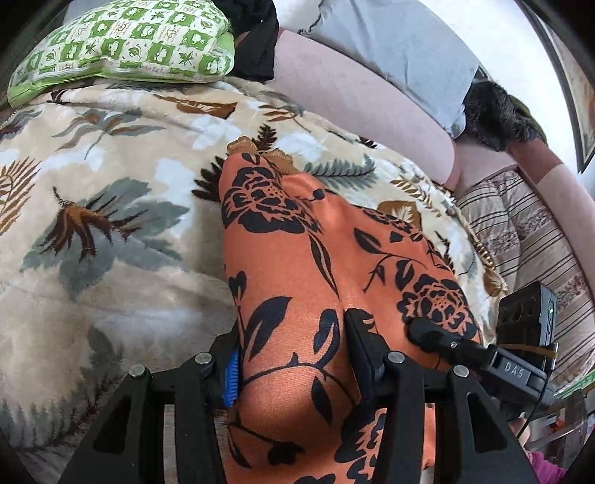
Query: the depth at the spot at x=420, y=204, in inches? Leave out the unit.
Result: 18.0
Query: The spot at x=276, y=289 — depth, in inches? Leave out the unit.
Result: 3.9
Query: which is deeper the spot at x=425, y=149 or the spot at x=120, y=376
Result: spot at x=425, y=149
Query: the depth at the spot at x=285, y=325, in inches? Leave out the unit.
Result: 3.5
